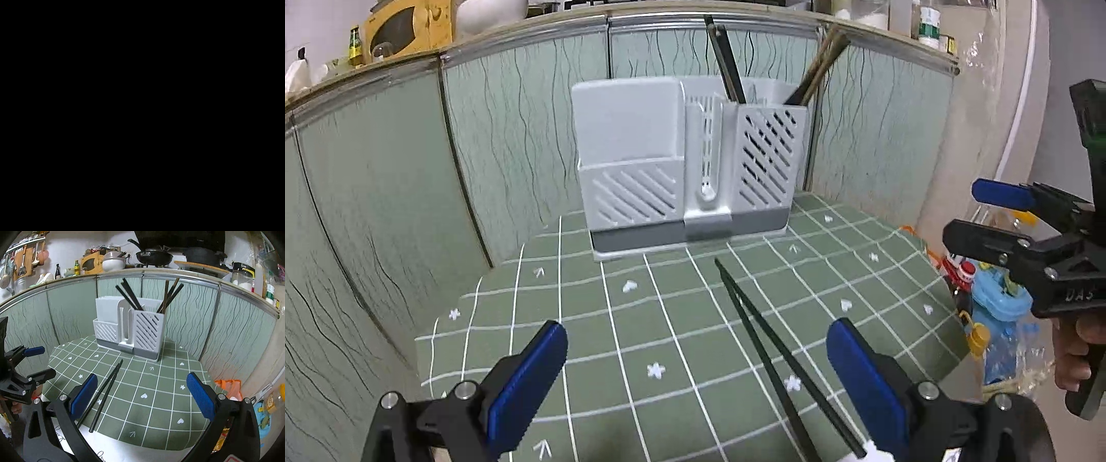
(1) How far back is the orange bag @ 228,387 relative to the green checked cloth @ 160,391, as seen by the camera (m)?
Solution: Taking the green checked cloth @ 160,391 as the reference, the orange bag @ 228,387 is farther away by 0.188 metres.
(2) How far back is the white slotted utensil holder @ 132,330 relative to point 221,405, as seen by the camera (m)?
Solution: Taking point 221,405 as the reference, the white slotted utensil holder @ 132,330 is farther away by 0.274 metres.
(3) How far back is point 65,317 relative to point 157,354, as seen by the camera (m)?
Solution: Taking point 157,354 as the reference, point 65,317 is farther away by 0.322 metres.
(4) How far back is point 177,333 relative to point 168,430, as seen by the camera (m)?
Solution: Taking point 168,430 as the reference, point 177,333 is farther away by 0.466 metres.
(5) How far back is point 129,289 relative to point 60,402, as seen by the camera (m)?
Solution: Taking point 60,402 as the reference, point 129,289 is farther away by 0.197 metres.
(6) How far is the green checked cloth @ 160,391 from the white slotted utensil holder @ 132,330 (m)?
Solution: The green checked cloth @ 160,391 and the white slotted utensil holder @ 132,330 are 0.192 metres apart.
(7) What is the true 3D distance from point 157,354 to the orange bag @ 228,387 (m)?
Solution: The distance separating point 157,354 and the orange bag @ 228,387 is roughly 0.517 metres.
